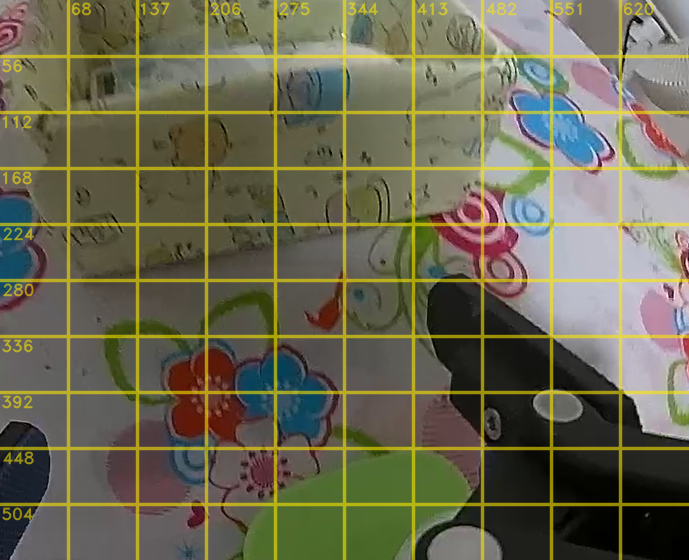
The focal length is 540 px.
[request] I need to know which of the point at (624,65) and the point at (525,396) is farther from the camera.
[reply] The point at (624,65).
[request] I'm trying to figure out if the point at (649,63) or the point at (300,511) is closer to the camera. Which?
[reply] The point at (300,511).
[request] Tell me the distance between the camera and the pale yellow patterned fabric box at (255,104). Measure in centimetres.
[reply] Around 16.6 cm.
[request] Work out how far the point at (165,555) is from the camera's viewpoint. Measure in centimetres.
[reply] Around 16.8 cm.
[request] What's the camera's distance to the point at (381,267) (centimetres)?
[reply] Around 25.5 cm.
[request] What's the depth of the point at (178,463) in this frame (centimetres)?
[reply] Around 18.8 cm.
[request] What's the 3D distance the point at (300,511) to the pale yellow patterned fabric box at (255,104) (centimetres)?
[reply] Around 14.2 cm.
